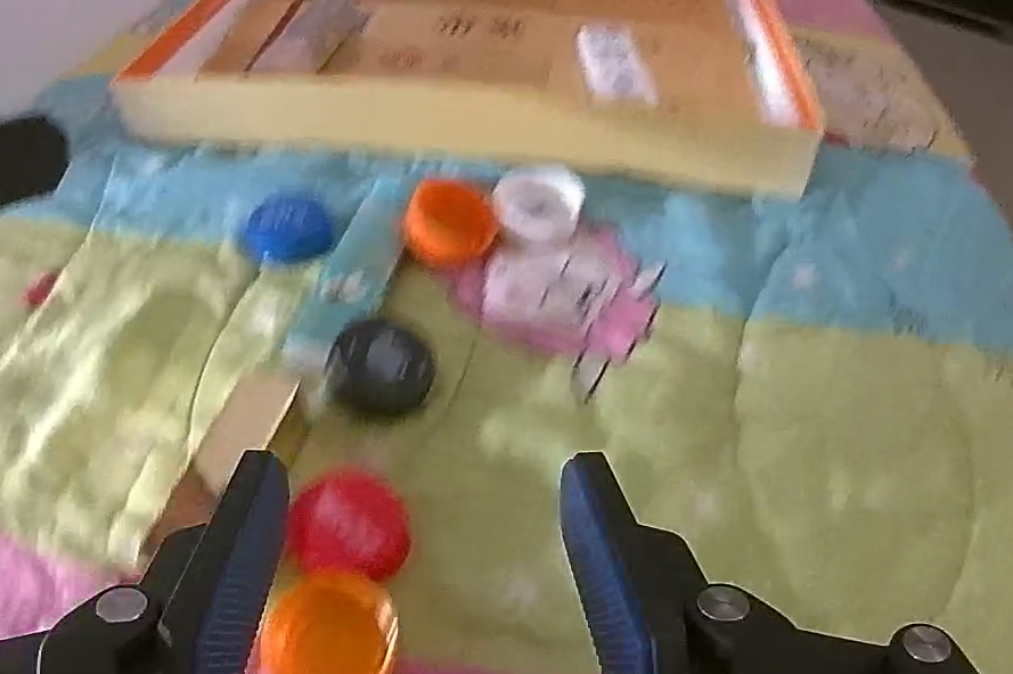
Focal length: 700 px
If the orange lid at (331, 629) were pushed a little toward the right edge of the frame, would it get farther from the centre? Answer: no
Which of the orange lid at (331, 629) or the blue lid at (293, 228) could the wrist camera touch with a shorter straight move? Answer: the orange lid
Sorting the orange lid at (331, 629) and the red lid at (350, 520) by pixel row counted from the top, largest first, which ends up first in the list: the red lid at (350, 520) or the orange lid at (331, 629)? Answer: the orange lid
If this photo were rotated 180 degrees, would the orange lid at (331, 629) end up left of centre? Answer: no
